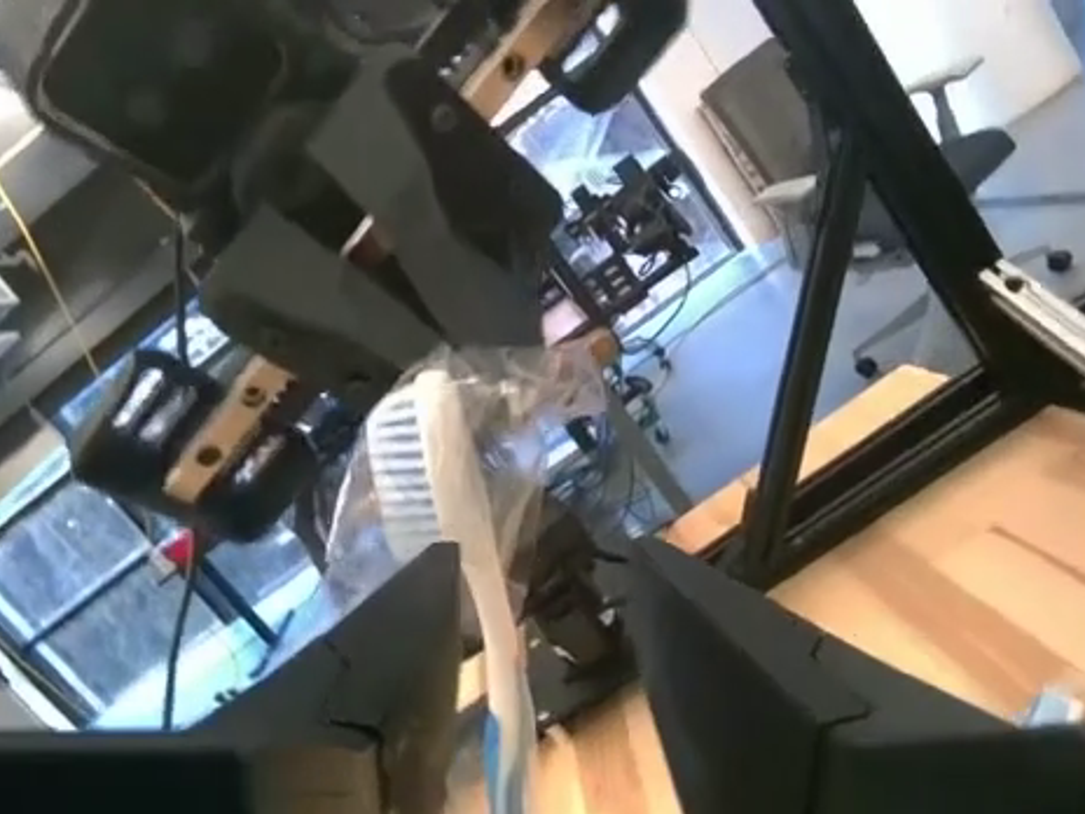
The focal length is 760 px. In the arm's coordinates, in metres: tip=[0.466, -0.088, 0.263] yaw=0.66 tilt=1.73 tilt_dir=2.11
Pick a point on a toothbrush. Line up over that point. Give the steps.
Toothbrush: at (457, 494)
Spot straight below the gripper: below the picture
Error right in the picture ≈ -0.008 m
Error up in the picture ≈ 0.010 m
Picture right, in the arm's axes = (cos(yaw), sin(yaw)) = (cos(0.66), sin(0.66)) = (0.790, 0.613)
Picture up, in the arm's axes = (-sin(yaw), cos(yaw)) = (-0.613, 0.790)
Move = error right · picture right + error up · picture up = -0.008 · (0.790, 0.613) + 0.010 · (-0.613, 0.790) = (-0.012, 0.003) m
New position = tip + move = (0.466, -0.088) + (-0.012, 0.003) = (0.454, -0.085) m
Length of the move = √((-0.012)² + 0.003²) = 0.012 m
Lined up before the move (within 0.02 m)? 0.012 < 0.02, so yes
